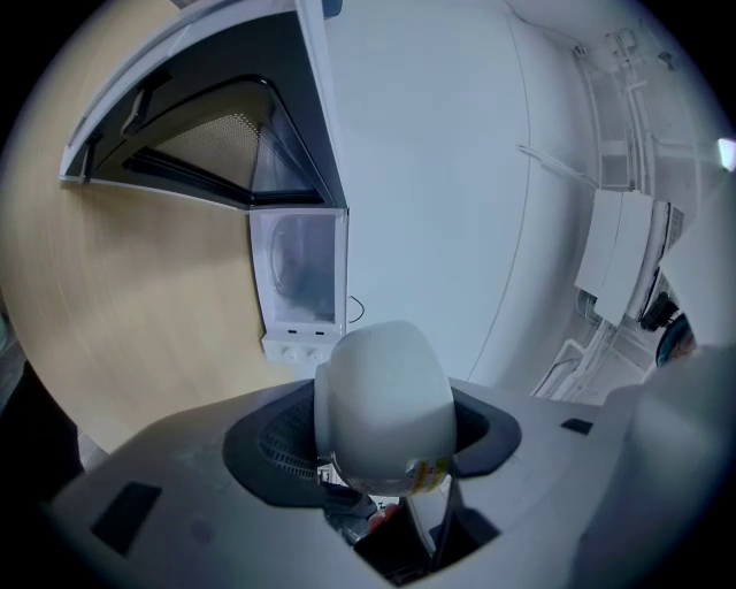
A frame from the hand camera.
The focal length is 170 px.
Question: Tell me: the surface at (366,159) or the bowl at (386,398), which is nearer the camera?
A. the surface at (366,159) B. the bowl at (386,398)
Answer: B. the bowl at (386,398)

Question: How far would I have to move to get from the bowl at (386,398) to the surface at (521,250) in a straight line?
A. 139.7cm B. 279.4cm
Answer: A. 139.7cm

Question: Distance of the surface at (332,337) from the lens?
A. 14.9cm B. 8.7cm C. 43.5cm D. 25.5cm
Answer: C. 43.5cm

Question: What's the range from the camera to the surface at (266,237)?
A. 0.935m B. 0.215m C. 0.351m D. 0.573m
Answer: C. 0.351m

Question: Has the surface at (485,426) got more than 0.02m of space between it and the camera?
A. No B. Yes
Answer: B. Yes

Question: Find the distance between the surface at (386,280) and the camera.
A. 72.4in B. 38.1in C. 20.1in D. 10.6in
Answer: B. 38.1in

